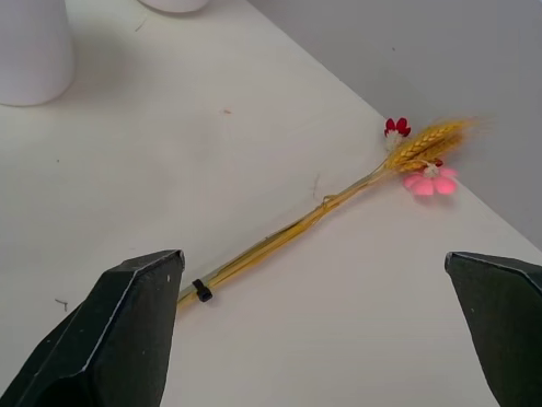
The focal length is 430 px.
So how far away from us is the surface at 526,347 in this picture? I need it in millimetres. Approximately 72 millimeters
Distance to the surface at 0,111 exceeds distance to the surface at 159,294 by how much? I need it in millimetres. Approximately 228 millimeters
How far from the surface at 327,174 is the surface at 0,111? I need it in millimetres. Approximately 255 millimeters
